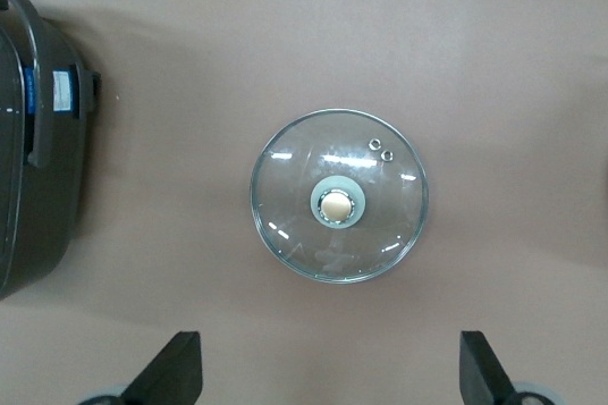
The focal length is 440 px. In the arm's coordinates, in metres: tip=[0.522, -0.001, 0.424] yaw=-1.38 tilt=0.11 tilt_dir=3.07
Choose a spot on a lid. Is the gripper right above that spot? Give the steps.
Lid: pixel (339, 182)
Spot straight below the gripper: (360, 160)
Offset right in the picture ≈ -0.027 m
Offset up in the picture ≈ -0.022 m
Picture right, in the arm's axes = (cos(yaw), sin(yaw)) = (cos(-1.38), sin(-1.38)) = (0.190, -0.982)
Picture up, in the arm's axes = (-sin(yaw), cos(yaw)) = (0.982, 0.190)
Move = offset right * picture right + offset up * picture up = -0.027 * (0.190, -0.982) + (-0.022) * (0.982, 0.190) = (-0.027, 0.022) m
Target = tip + move = (0.522, -0.001) + (-0.027, 0.022) = (0.495, 0.021) m
Length of the move = sqrt((-0.027)^2 + 0.022^2) = 0.035 m
Lined up (within 0.02 m)? 0.035 >= 0.02, so no
